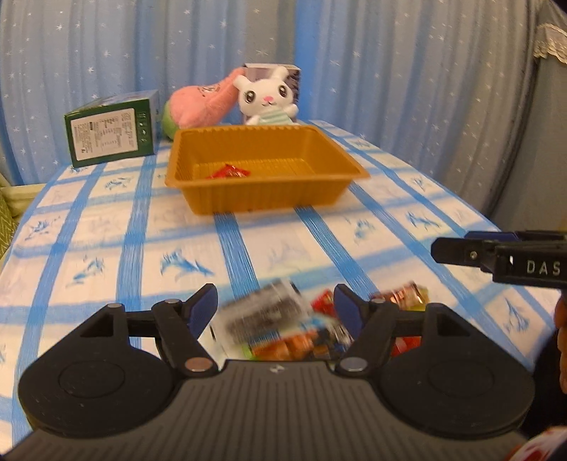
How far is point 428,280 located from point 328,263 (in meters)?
0.127

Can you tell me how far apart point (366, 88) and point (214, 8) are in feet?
1.952

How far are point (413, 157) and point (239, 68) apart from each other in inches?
32.01

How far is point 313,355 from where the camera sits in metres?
0.180

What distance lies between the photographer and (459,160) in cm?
103.6

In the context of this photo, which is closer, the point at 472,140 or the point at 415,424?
the point at 415,424

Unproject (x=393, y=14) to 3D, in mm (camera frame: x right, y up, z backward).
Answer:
(406, 731, -633)

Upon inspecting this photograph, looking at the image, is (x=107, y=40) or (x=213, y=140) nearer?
(x=213, y=140)

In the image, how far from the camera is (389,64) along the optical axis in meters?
0.744

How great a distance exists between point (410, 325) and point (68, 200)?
49.3 cm

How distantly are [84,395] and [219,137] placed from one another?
1.534 feet

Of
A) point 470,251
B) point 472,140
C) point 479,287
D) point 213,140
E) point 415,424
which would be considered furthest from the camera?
point 472,140

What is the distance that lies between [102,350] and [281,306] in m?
0.172

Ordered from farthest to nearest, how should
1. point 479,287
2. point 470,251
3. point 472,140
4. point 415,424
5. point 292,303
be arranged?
point 472,140
point 479,287
point 292,303
point 470,251
point 415,424

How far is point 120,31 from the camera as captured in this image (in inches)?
22.69

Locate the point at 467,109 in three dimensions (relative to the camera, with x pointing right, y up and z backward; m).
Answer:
(0.868, 0.519, -0.884)

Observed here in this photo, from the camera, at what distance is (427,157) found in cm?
100.6

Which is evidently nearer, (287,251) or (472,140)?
(287,251)

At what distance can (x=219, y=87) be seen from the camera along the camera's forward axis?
585mm

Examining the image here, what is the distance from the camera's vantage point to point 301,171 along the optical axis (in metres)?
0.477

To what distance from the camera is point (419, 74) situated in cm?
78.4

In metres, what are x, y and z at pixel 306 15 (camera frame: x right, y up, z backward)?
(0.101, 0.697, -0.677)

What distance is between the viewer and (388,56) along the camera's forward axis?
73.0cm
